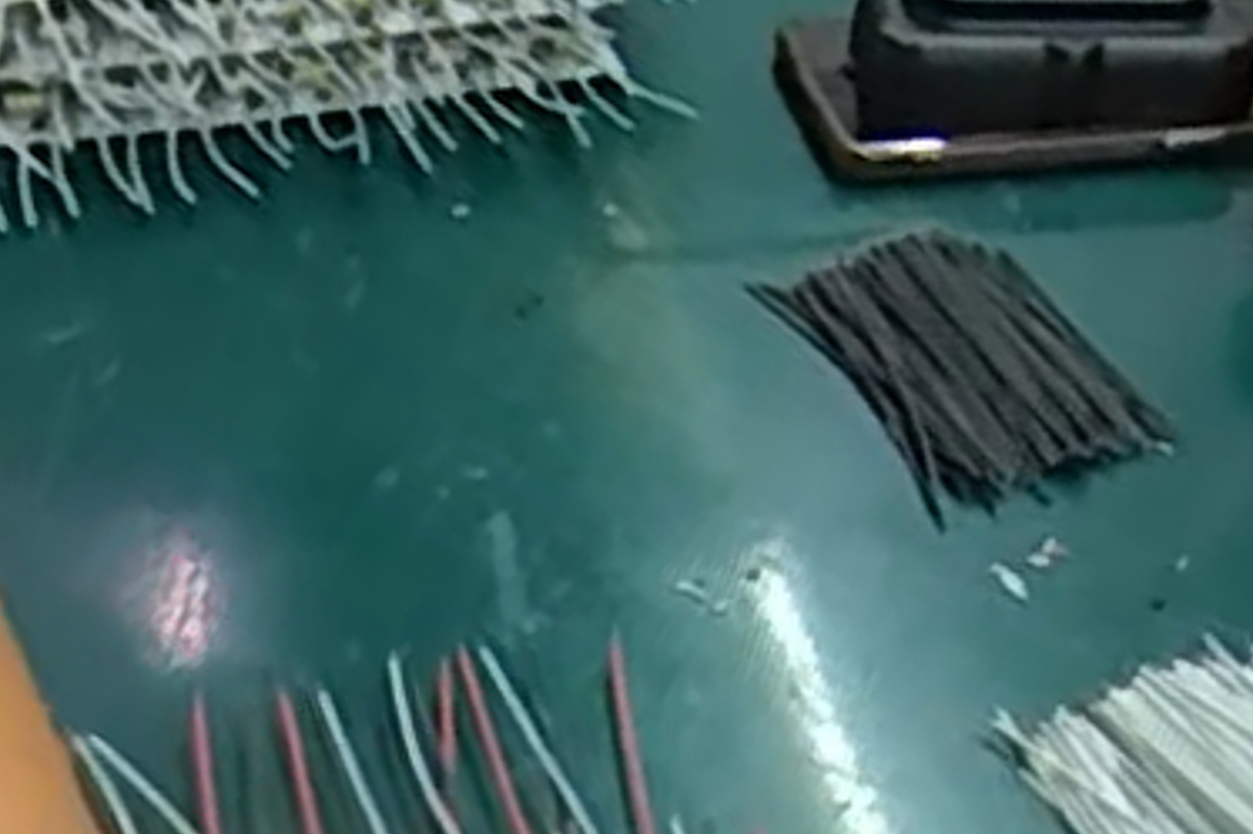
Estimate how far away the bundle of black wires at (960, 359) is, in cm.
46.9
